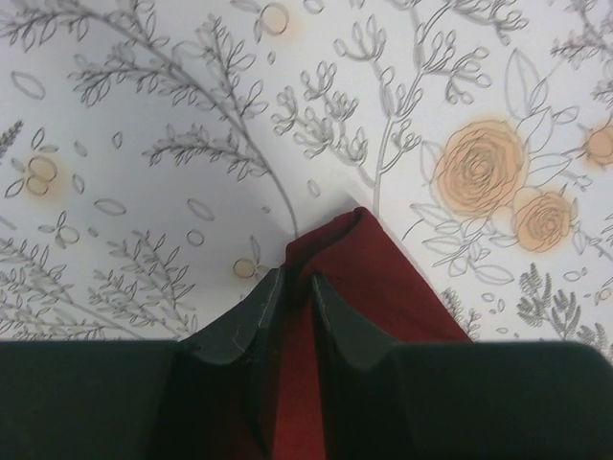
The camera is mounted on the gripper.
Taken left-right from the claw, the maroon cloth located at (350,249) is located 22 millimeters right.
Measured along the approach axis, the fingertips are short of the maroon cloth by 9 millimeters.
